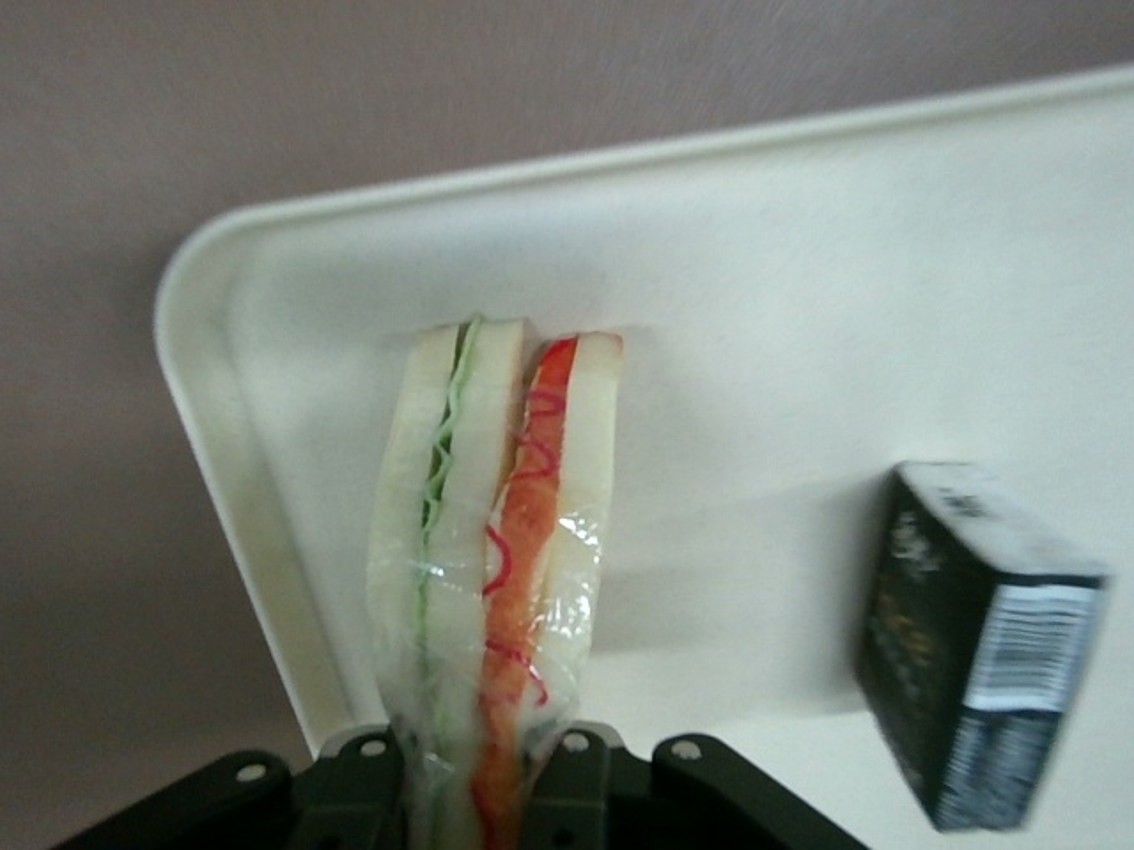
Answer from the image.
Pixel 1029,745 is 5.7 cm above the tabletop.
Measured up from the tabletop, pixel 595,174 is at 0.0 cm.
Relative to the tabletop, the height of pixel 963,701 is 5.4 cm.
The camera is 17.6 cm above the tabletop.
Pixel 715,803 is 10.2 cm above the tabletop.
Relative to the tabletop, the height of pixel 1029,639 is 5.5 cm.
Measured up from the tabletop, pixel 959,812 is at 5.6 cm.
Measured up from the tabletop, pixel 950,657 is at 4.7 cm.
